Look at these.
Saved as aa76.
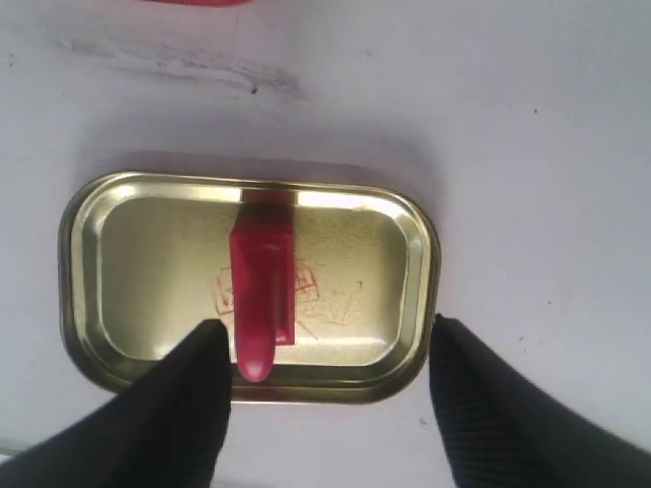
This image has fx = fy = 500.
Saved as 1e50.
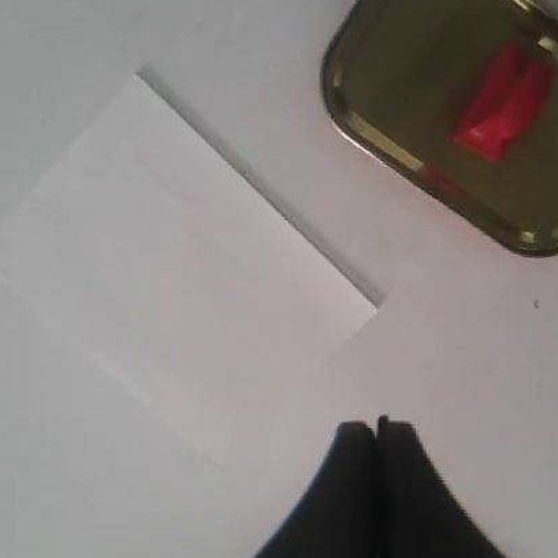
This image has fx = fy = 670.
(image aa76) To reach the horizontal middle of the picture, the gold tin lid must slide right.
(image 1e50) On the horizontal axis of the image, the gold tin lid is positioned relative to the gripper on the right.
